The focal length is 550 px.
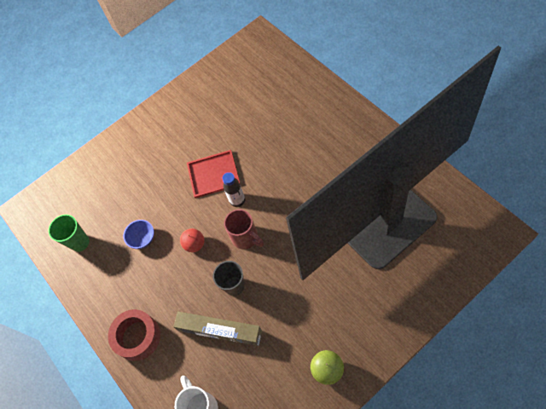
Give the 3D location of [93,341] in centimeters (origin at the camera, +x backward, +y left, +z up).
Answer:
(-135.5, 44.3, -33.8)

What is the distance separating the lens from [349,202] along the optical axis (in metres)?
1.104

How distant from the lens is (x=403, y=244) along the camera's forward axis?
135.6cm

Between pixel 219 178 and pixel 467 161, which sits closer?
pixel 219 178

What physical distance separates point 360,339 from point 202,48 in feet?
6.342

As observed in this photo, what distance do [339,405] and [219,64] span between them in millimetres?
1048

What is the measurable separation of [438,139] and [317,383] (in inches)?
24.01

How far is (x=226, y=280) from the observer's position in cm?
137.3

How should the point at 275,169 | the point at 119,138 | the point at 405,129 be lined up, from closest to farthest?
the point at 405,129, the point at 275,169, the point at 119,138

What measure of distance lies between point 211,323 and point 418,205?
0.594 meters

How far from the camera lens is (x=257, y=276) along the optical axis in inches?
54.20

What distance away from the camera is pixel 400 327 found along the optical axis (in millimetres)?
1278

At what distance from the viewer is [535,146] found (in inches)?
90.57

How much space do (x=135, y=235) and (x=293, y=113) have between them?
0.561m

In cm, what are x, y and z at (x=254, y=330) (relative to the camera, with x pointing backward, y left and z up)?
(-127.4, 4.3, -29.2)

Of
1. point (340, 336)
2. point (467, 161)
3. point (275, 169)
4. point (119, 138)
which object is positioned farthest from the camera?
point (467, 161)

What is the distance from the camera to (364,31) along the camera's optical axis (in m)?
2.685

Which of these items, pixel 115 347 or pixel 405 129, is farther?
pixel 115 347

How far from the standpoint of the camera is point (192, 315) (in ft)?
4.291

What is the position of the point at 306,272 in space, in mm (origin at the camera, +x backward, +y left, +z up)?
(-1235, -76, -153)

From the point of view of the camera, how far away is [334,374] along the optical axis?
1.193m

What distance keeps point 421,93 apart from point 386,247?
134.3 centimetres

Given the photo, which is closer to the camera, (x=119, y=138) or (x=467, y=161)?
(x=119, y=138)
